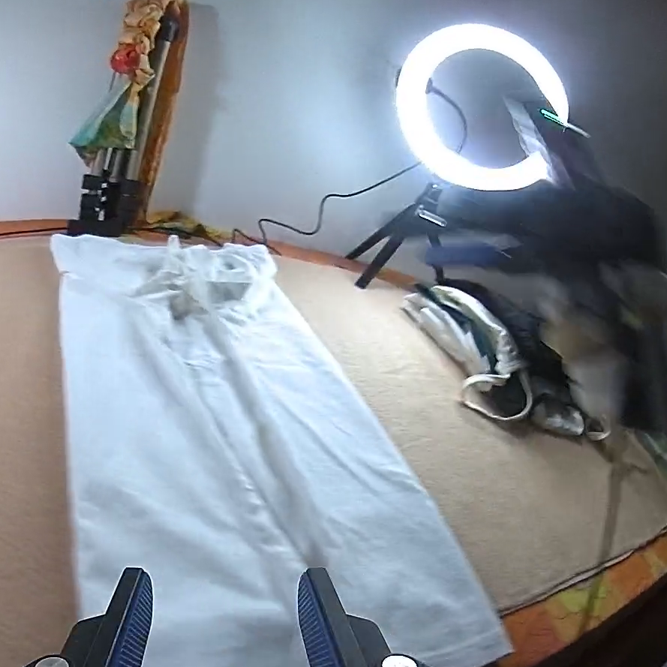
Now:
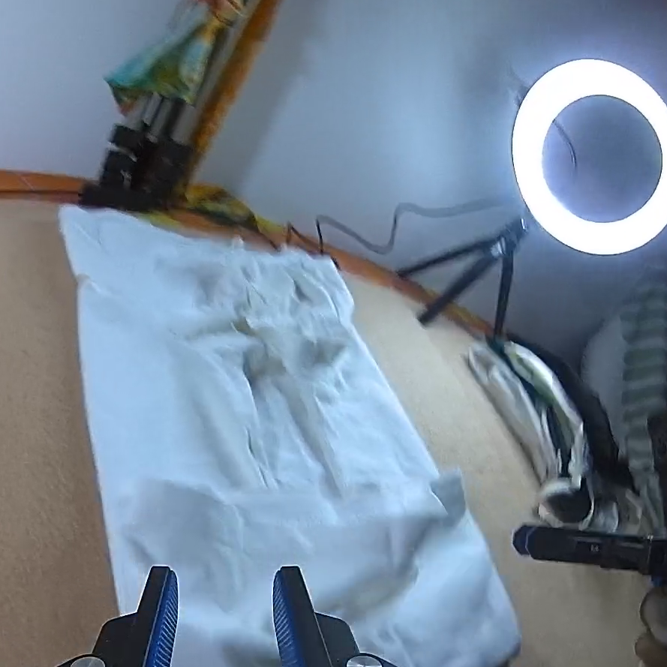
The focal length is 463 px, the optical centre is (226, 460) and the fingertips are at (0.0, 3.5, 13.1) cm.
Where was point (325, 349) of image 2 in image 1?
[231, 288]
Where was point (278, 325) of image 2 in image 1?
[198, 280]
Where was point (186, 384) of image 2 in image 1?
[130, 330]
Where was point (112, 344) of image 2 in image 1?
[80, 307]
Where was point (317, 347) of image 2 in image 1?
[224, 287]
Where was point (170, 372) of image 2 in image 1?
[119, 323]
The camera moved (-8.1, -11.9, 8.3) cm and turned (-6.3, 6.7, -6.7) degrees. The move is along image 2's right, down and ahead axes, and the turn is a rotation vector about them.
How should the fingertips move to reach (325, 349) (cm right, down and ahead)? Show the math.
Match in image 1: (231, 288)
Lens distortion: small
Corrected for the turn = (231, 288) rotated by (6.3, -6.7, 6.7) degrees = (200, 225)
Parallax in x = 200 - 325 = -125 px
Pixels from centre = 200 - 226 = -26 px
Depth = (focal length * move right - pixels from centre * move ahead) / parallax = (463 * (-8.1) - (-26) * 8.3) / (-125) = (-3750.3 - (-215.8)) / (-125) = -3534.5 / (-125) = 28.3 cm
Right of the camera: about 6.3 cm
Down from the camera: about -7.0 cm
Offset = (right, down, depth) - fingertips = (6.3, -7.0, 28.3) - (0.0, 3.5, 13.1) = (6.3, -10.5, 15.2) cm
If I closed now, would that point be between the fingertips? no
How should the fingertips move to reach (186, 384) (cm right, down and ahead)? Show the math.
Match in image 1: (130, 330)
Lens distortion: too large to triangulate
Depth by eye: about 23.7 cm
Right of the camera = (x - centre x) * depth / focal length = (186 - 226) * 23.7 / 463 = -2.0 cm
Down from the camera = (y - centre y) * depth / focal length = (384 - 460) * 23.7 / 463 = -3.9 cm
Offset = (right, down, depth) - fingertips = (-2.0, -3.9, 23.7) - (0.0, 3.5, 13.1) = (-2.0, -7.4, 10.6) cm
If I closed now, would that point be between the fingertips? no
